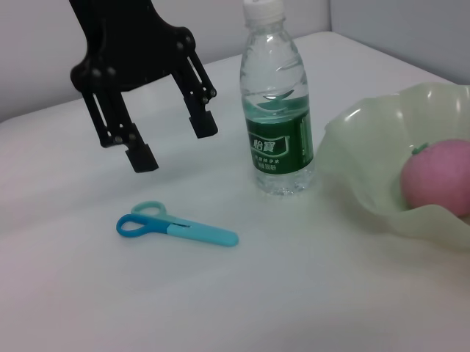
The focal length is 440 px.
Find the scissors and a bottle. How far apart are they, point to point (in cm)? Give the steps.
Scissors: at (160, 223), depth: about 41.0 cm
Bottle: at (273, 77), depth: about 36.5 cm
Gap across the image: about 16.0 cm
Depth gap = 41.0 - 36.5 = 4.5 cm
Straight-line distance = sqrt(gap across the image^2 + depth gap^2) = sqrt(16.0^2 + 4.5^2) = 16.6 cm
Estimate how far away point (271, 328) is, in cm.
30.5
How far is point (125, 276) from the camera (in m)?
0.371
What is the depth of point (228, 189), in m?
0.452
